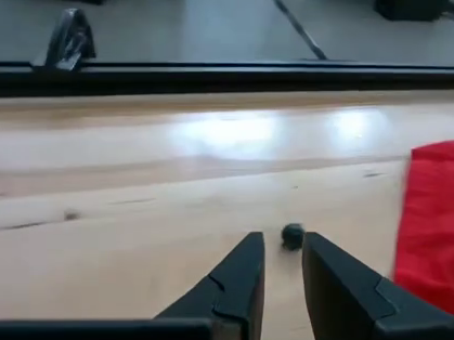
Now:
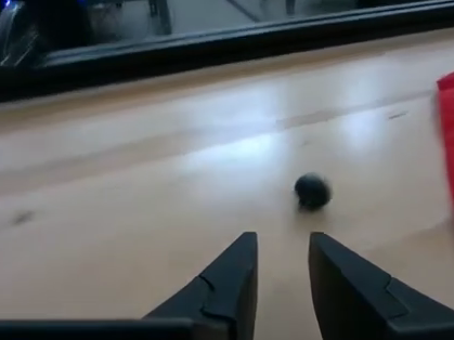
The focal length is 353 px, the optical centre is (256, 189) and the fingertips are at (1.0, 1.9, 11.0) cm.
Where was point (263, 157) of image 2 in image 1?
[259, 194]
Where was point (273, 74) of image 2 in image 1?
[278, 110]
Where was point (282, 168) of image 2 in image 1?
[273, 208]
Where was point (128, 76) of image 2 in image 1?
[157, 90]
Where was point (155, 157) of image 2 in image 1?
[174, 178]
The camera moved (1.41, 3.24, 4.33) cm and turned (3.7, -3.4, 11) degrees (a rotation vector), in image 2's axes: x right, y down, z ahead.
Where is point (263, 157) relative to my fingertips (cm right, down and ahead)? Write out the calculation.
Same point in image 1: (259, 194)
Lens distortion: small
With the camera's turn undone = (259, 194) rotated by (-3.7, 3.4, -11) degrees = (283, 214)
Parallax in y = 214 − 157 = 57 px
Pixels from centre = 214 − 189 = 25 px
Depth = (focal length × move down − pixels from centre × move ahead) / parallax = (353 × 3.24 − 25 × 4.33) / 57 = (1143.72 − 108.25) / 57 = 1035.47 / 57 = 18.2 cm
Right of the camera = (x − centre x) × depth / focal length = (263 − 256) × 18.2 / 353 = 0.4 cm
Down from the camera = (y − centre y) × depth / focal length = (157 − 189) × 18.2 / 353 = -1.6 cm
From the fingertips = (right, down, depth) − fingertips = (0.4, -1.6, 18.2) − (1.0, 1.9, 11.0) = (-0.6, -3.5, 7.2) cm
Between the fingers? no
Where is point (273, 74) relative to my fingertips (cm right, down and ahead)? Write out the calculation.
Same point in image 1: (278, 110)
Lens distortion: small
With the camera's turn undone = (278, 110) rotated by (-3.7, 3.4, -11) degrees = (285, 129)
Parallax in y = 129 − 74 = 55 px
Pixels from centre = 129 − 189 = -60 px
Depth = (focal length × move down − pixels from centre × move ahead) / parallax = (353 × 3.24 − (-60) × 4.33) / 55 = (1143.72 − (-259.8)) / 55 = 1403.52 / 55 = 25.5 cm
Right of the camera = (x − centre x) × depth / focal length = (273 − 256) × 25.5 / 353 = 1.2 cm
Down from the camera = (y − centre y) × depth / focal length = (74 − 189) × 25.5 / 353 = -8.3 cm
From the fingertips = (right, down, depth) − fingertips = (1.2, -8.3, 25.5) − (1.0, 1.9, 11.0) = (0.2, -10.2, 14.5) cm
Between the fingers? no
